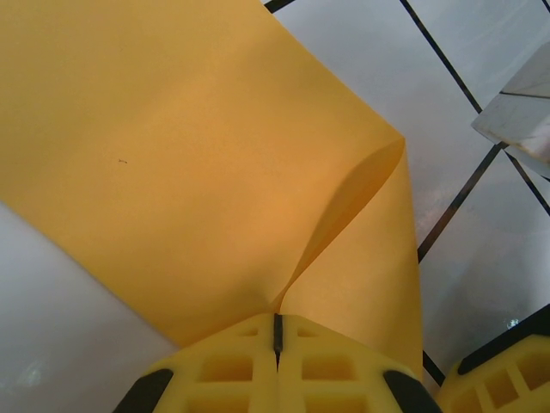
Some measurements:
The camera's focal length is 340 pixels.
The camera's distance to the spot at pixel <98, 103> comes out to nine centimetres.
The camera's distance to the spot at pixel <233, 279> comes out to nine centimetres.
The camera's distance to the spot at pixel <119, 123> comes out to nine centimetres.
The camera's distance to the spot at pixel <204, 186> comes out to ten centimetres.
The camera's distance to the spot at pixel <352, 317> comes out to eleven centimetres.
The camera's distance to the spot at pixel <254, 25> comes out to eleven centimetres.
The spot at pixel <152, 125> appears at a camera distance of nine centimetres.
